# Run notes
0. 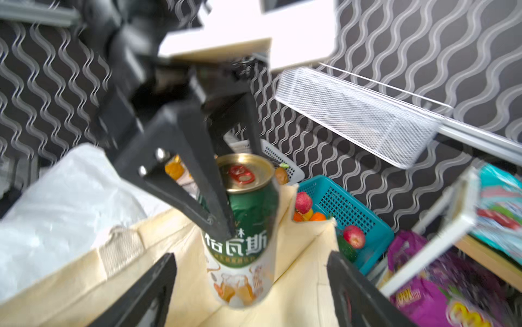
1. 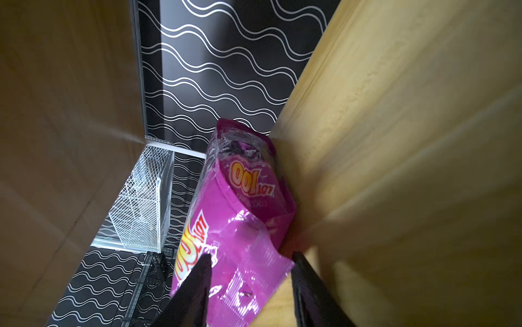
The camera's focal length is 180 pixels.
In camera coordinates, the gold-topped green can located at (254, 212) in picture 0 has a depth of 117 millimeters.
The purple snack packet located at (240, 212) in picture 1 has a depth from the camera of 101 millimeters.
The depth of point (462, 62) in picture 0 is 380 millimeters.
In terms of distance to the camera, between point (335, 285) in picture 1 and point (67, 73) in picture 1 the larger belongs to point (67, 73) in picture 1.
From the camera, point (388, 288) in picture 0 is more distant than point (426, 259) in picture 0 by 43 millimeters.
